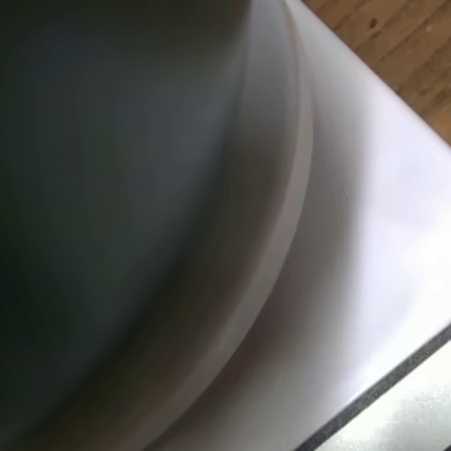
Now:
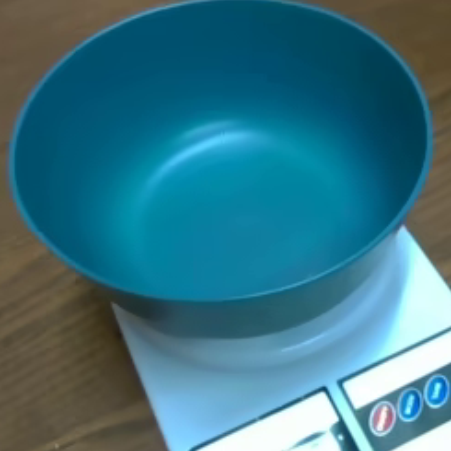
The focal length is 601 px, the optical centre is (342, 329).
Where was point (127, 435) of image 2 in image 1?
out of view
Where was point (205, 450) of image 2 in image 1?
out of view
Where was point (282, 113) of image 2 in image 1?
out of view
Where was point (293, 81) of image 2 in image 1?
out of view
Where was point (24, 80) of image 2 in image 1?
out of view
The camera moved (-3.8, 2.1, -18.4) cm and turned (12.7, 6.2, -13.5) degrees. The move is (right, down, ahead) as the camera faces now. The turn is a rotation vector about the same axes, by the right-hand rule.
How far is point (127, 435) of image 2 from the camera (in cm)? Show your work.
Match in image 1: out of view, so can't triangulate
Depth by eye: about 28.0 cm
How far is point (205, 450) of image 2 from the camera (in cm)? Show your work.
Match in image 1: out of view, so can't triangulate
Depth by eye: about 25.6 cm
